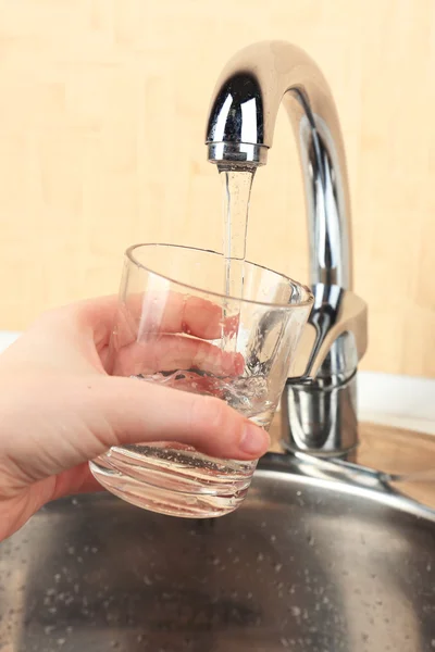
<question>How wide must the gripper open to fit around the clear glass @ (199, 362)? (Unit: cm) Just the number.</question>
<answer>7.2</answer>
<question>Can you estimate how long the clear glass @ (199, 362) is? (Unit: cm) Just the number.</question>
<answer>10.8</answer>
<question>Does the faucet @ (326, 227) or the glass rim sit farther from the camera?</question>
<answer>faucet</answer>
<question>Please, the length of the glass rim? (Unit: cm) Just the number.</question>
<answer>8.0</answer>
